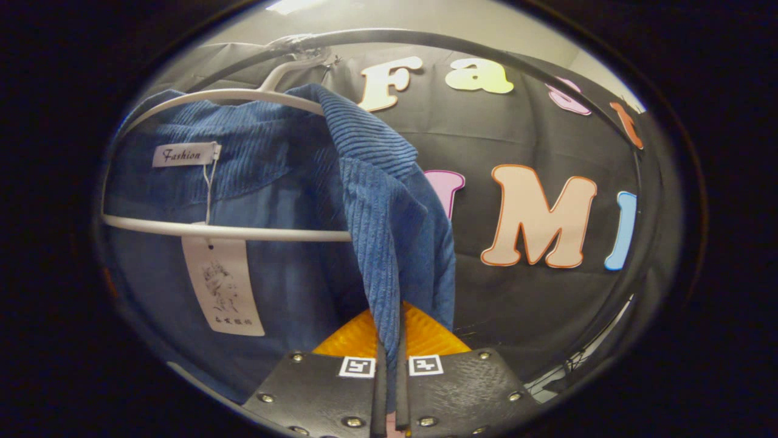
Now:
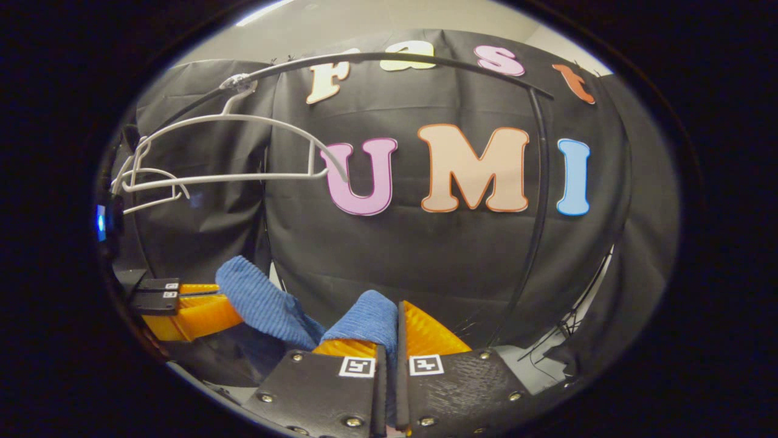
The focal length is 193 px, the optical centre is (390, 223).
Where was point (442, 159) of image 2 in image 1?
[514, 207]
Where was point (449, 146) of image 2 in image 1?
[523, 193]
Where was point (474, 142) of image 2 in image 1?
[547, 190]
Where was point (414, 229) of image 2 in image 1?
[462, 279]
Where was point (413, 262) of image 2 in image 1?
[456, 315]
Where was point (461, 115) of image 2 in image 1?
[536, 157]
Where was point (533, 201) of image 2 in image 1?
[587, 256]
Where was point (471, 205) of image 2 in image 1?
[532, 261]
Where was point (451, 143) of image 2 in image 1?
[526, 190]
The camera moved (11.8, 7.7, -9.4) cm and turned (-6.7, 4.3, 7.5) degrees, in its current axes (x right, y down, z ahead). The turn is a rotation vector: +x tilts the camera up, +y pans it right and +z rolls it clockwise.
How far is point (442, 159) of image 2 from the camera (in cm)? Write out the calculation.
Match in image 1: (514, 207)
Lens distortion: too large to triangulate
Depth ≈ 52.6 cm
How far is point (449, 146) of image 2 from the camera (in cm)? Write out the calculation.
Match in image 1: (523, 193)
Lens distortion: too large to triangulate
Depth ≈ 51.0 cm
